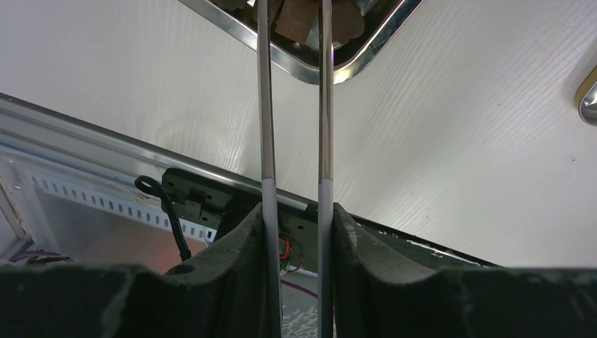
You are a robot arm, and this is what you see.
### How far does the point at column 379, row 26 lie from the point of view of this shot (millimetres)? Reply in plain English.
The depth of the point at column 379, row 26 is 183 millimetres.

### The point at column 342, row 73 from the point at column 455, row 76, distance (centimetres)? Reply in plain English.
The distance of the point at column 342, row 73 from the point at column 455, row 76 is about 7.7 centimetres.

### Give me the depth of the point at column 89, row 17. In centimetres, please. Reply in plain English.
The depth of the point at column 89, row 17 is 21.3 centimetres.

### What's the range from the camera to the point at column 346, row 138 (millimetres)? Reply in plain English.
In camera coordinates, the point at column 346, row 138 has a depth of 254 millimetres.

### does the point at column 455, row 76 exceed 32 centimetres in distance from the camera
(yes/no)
No.

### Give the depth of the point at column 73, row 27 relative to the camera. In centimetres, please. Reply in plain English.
The depth of the point at column 73, row 27 is 21.9 centimetres.

